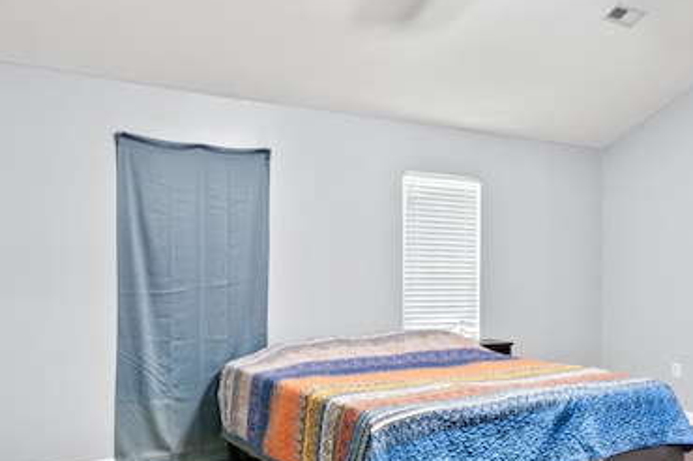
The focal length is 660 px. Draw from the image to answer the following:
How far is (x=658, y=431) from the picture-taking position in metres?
3.25

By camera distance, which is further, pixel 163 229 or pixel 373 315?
pixel 373 315

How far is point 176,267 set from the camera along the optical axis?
418cm

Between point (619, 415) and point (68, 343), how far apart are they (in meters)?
3.11

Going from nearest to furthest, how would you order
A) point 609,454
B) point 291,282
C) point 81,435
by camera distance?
1. point 609,454
2. point 81,435
3. point 291,282

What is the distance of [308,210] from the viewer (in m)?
4.71

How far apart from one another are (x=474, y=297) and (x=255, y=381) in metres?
2.37

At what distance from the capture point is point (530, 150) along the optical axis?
19.2ft

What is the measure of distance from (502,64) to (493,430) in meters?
2.82

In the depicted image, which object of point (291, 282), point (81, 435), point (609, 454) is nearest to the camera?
point (609, 454)

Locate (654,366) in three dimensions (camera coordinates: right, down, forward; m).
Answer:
(2.70, 1.19, 5.63)

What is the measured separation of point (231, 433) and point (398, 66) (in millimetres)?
2631

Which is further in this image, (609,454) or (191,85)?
(191,85)

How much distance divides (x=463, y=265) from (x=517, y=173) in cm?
101

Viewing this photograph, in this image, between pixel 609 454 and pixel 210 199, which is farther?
pixel 210 199

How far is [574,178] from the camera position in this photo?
6.06 meters

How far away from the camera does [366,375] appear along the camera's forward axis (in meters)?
3.61

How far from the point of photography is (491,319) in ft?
18.1

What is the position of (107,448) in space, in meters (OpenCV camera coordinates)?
(-1.46, 1.34, 3.98)

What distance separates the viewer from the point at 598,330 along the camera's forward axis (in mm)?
6112

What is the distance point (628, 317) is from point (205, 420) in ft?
12.8

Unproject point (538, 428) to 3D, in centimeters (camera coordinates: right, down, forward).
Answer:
(88, 90, 292)

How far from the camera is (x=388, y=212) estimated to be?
16.6 feet
